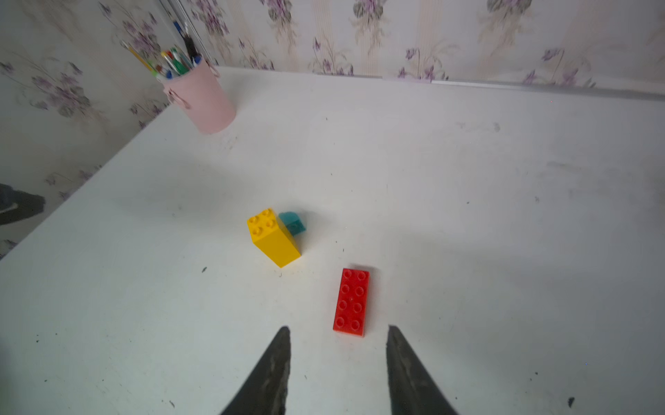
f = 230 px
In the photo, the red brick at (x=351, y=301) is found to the right of the gripper.
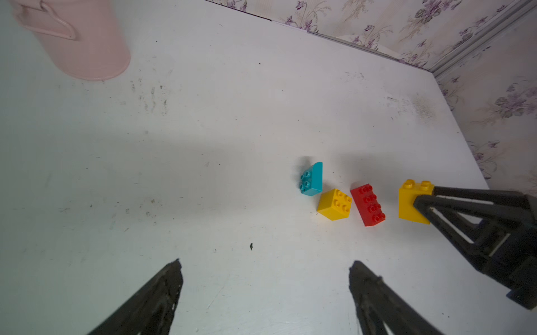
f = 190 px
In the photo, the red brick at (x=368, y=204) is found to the right of the gripper.
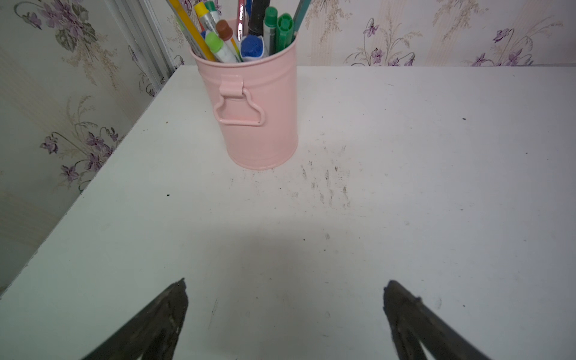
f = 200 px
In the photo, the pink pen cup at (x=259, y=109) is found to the left of the gripper.
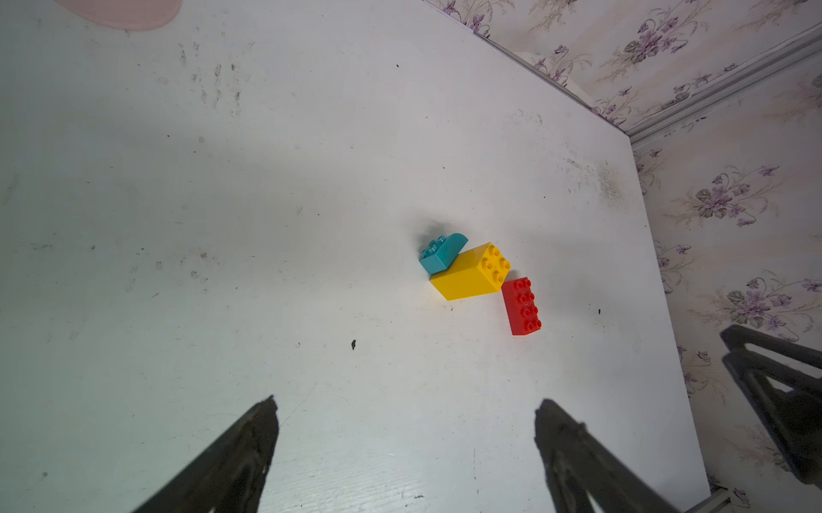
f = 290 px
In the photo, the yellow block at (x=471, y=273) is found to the right of the gripper.
